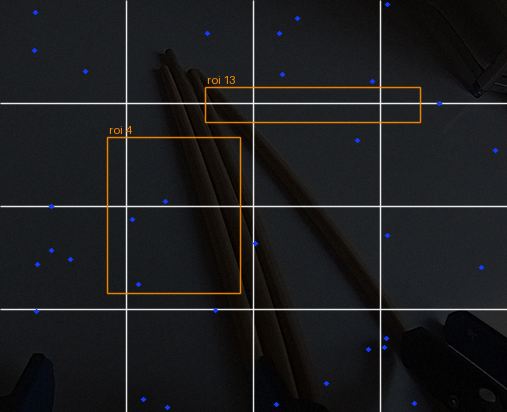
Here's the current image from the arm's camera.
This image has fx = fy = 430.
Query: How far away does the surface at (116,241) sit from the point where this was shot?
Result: 14.8 centimeters
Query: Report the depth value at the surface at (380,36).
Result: 29.6 centimeters
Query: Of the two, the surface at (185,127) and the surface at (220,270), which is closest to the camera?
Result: the surface at (220,270)
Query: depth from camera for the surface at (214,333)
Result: 14.5 centimeters
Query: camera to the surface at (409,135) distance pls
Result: 24.5 centimeters
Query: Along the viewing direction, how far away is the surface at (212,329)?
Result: 14.5 centimeters
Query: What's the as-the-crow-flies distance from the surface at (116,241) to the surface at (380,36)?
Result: 25.3 centimeters
